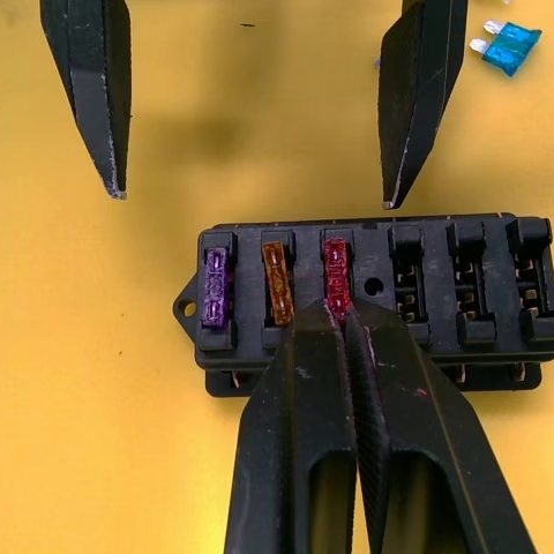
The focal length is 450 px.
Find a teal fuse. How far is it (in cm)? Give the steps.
Location: (509, 47)
Endpoints: (485, 28), (528, 55)
Size in the image = sqrt((528 - 485)^2 + (55 - 28)^2) = 51 px
Real size: about 1.8 cm
Distance = focal length * real size / size in the image = 450 * 1.8 / 51 = 15.9 cm
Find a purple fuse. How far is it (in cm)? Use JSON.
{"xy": [217, 287], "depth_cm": 11.3}
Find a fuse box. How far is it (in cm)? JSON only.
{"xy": [373, 256], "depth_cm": 11.5}
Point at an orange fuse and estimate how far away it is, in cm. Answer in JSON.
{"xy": [276, 283], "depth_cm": 11.2}
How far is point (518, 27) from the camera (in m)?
0.15
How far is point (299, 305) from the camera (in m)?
0.11
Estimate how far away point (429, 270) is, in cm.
11.3
